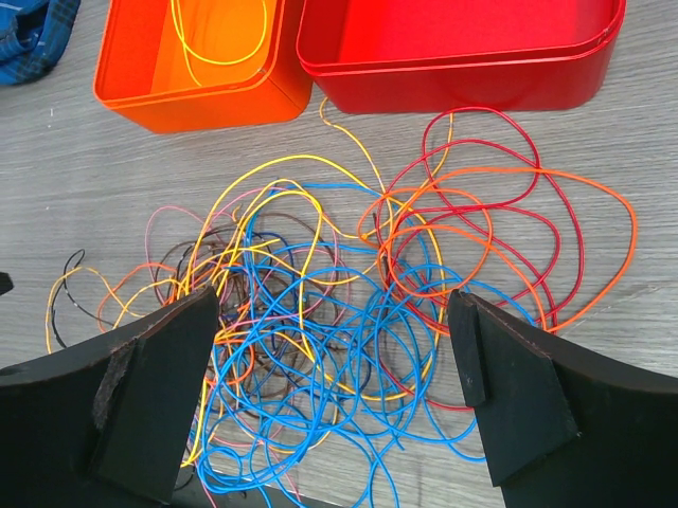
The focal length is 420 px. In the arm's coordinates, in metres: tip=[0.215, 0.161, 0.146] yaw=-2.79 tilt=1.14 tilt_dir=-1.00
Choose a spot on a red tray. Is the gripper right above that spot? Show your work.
Red tray: pixel (510, 53)
Spot straight below the gripper: (422, 322)
Gap right in the picture ≈ 0.066 m
Gap up in the picture ≈ 0.132 m
Picture right, in the arm's axes = (cos(yaw), sin(yaw)) = (cos(-2.79), sin(-2.79)) = (-0.939, -0.344)
Picture up, in the arm's axes = (-sin(yaw), cos(yaw)) = (0.344, -0.939)
Move = gap right * picture right + gap up * picture up = 0.066 * (-0.939, -0.344) + 0.132 * (0.344, -0.939) = (-0.017, -0.147) m
Goal = tip + move = (0.215, 0.161) + (-0.017, -0.147) = (0.198, 0.014) m
Length of the move = sqrt((-0.017)^2 + (-0.147)^2) = 0.148 m
Lined up (within 0.02 m)? 0.148 >= 0.02, so no
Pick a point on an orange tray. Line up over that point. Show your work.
Orange tray: pixel (144, 84)
Spot straight below the gripper: (422, 322)
Gap right in the picture ≈ -0.257 m
Gap up in the picture ≈ 0.232 m
Picture right, in the arm's axes = (cos(yaw), sin(yaw)) = (cos(-2.79), sin(-2.79)) = (-0.939, -0.344)
Picture up, in the arm's axes = (-sin(yaw), cos(yaw)) = (0.344, -0.939)
Move = gap right * picture right + gap up * picture up = -0.257 * (-0.939, -0.344) + 0.232 * (0.344, -0.939) = (0.321, -0.129) m
Goal = tip + move = (0.215, 0.161) + (0.321, -0.129) = (0.536, 0.032) m
Length of the move = sqrt(0.321^2 + (-0.129)^2) = 0.346 m
Lined up to begin with (within 0.02 m)? 0.346 >= 0.02, so no
